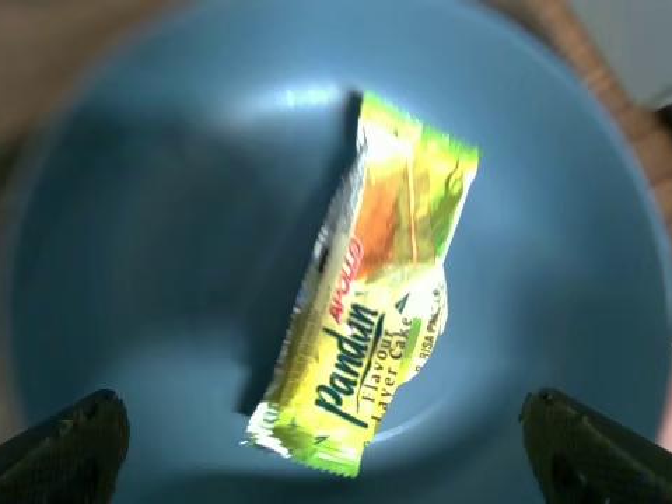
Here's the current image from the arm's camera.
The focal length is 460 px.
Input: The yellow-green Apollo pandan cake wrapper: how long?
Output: 130 mm
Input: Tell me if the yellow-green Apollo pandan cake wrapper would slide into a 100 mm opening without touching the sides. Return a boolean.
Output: True
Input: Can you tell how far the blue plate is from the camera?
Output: 163 mm
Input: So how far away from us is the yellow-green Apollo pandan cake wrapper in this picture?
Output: 158 mm
